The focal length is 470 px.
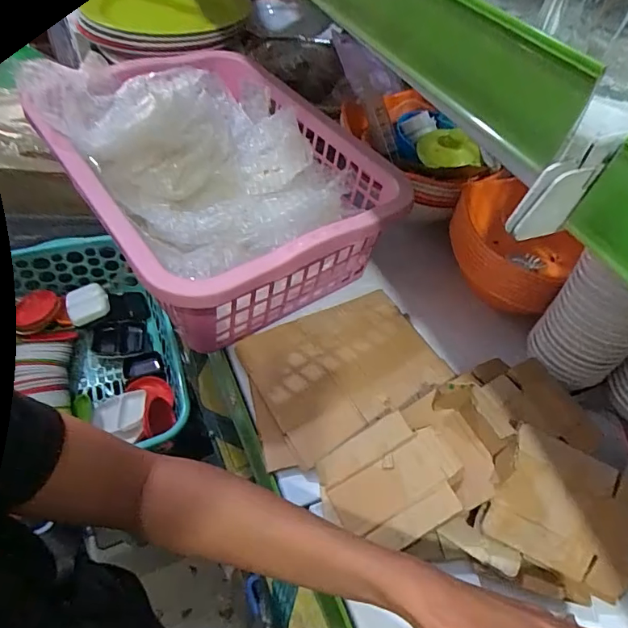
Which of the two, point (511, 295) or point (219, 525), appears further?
point (511, 295)

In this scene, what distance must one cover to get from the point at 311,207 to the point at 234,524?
34.0 cm

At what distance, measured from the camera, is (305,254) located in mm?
452

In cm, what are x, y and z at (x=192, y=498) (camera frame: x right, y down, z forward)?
(-9.6, 14.5, 37.2)

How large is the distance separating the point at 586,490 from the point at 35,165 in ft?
3.166

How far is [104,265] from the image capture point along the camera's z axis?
0.955m

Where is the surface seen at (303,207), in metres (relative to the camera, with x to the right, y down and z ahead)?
(-0.011, -0.121, 0.536)

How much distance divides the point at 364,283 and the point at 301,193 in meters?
0.141

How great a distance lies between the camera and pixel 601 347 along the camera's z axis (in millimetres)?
476

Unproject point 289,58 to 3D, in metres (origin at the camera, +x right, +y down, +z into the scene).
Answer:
(-0.036, -0.376, 0.695)

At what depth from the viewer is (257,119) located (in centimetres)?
65.3

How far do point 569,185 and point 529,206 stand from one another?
0.017m

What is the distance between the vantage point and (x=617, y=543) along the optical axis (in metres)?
0.398

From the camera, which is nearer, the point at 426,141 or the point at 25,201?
the point at 426,141

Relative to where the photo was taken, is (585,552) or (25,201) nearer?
(585,552)

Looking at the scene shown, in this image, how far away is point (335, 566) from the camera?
0.311m

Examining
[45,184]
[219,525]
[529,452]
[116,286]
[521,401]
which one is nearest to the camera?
[219,525]

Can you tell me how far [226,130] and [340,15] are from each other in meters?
0.371

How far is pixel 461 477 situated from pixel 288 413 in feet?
0.564

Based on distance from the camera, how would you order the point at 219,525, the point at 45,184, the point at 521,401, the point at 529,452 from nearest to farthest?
the point at 219,525 < the point at 529,452 < the point at 521,401 < the point at 45,184

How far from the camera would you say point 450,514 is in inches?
15.41

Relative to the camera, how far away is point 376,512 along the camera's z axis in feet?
1.346

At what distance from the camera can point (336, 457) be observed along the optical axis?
17.25 inches
